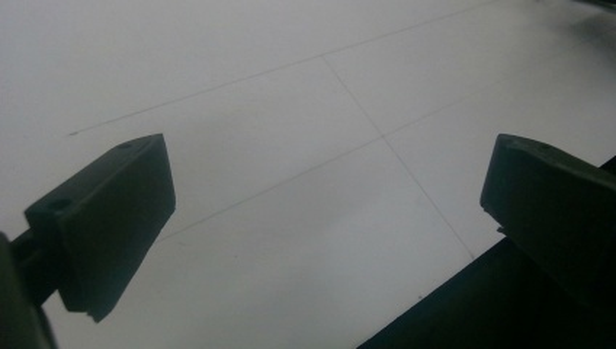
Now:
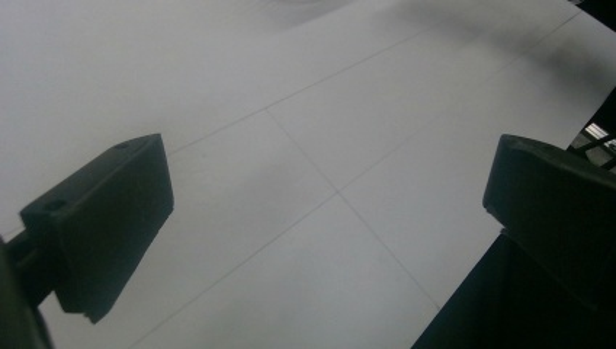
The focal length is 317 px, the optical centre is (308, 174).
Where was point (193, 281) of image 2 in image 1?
[239, 189]
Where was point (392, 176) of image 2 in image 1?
[440, 131]
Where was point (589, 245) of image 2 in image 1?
on the gripper
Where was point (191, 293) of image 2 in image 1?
[235, 198]
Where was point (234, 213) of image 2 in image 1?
[282, 139]
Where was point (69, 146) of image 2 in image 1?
[147, 65]
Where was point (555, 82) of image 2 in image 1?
out of view
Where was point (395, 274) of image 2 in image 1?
[431, 218]
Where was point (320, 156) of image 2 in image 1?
[368, 103]
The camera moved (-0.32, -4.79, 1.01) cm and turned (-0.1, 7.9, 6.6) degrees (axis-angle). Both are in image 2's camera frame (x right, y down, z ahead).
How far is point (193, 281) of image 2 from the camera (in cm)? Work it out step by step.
Match in image 1: (239, 189)
Lens distortion: small
With the camera's turn undone = (239, 189) rotated by (0.1, -7.9, -6.6) degrees = (194, 200)
Parallax in y = 200 - 281 = -81 px
Pixels from centre = 200 - 174 = 26 px
Depth = (focal length * move down - pixels from centre * move ahead) / parallax = (317 * (-4.79) - 26 * 1.01) / (-81) = (-1518.43 - 26.26) / (-81) = -1544.69 / (-81) = 19.1 cm
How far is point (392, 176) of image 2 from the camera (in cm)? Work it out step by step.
Match in image 1: (440, 131)
Lens distortion: small
With the camera's turn undone = (440, 131) rotated by (0.1, -7.9, -6.6) degrees = (386, 121)
Parallax in y = 121 - 176 = -55 px
Pixels from centre = 121 - 174 = -53 px
Depth = (focal length * move down - pixels from centre * move ahead) / parallax = (317 * (-4.79) - (-53) * 1.01) / (-55) = (-1518.43 - (-53.53)) / (-55) = -1464.9 / (-55) = 26.6 cm
